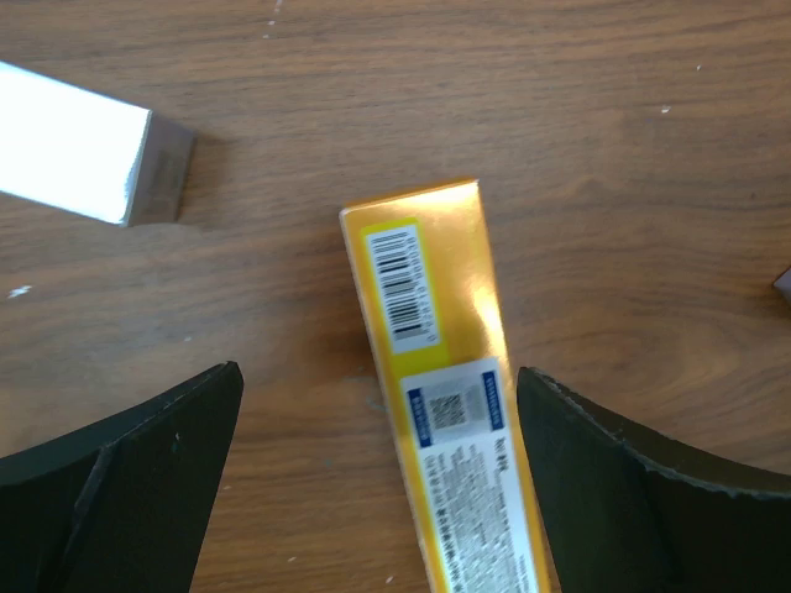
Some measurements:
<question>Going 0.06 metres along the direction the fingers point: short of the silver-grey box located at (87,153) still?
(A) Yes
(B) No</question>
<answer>B</answer>
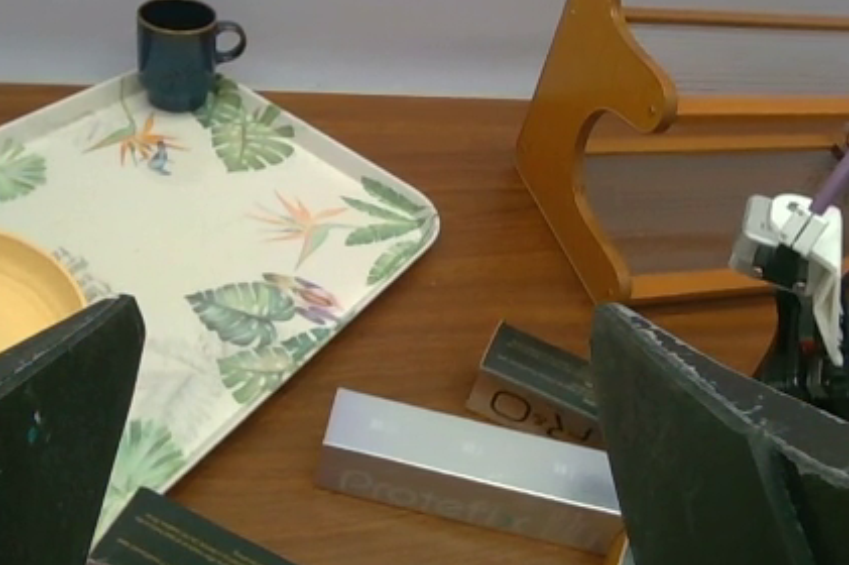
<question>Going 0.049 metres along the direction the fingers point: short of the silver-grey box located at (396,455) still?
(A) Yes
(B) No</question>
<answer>A</answer>
